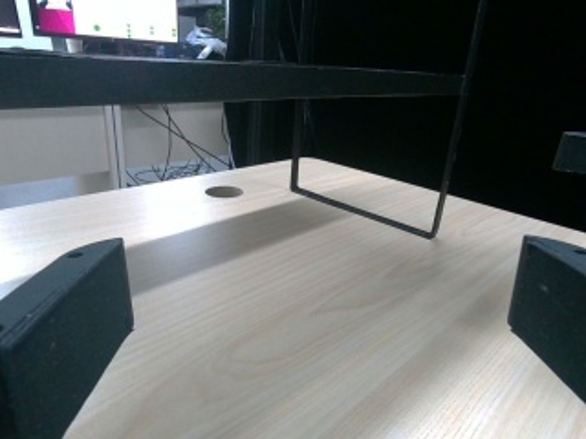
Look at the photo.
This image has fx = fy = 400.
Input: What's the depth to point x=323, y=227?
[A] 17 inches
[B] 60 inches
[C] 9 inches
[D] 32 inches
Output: [A]
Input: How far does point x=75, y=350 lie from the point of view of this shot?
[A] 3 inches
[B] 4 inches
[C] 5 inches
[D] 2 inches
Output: [A]
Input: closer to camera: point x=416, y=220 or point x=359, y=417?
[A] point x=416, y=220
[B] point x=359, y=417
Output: [B]
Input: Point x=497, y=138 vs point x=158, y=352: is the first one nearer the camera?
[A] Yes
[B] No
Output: [B]
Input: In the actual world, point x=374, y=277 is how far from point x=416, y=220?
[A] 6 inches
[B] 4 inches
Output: [A]
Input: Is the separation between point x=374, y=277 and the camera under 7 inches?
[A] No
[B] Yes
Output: [A]
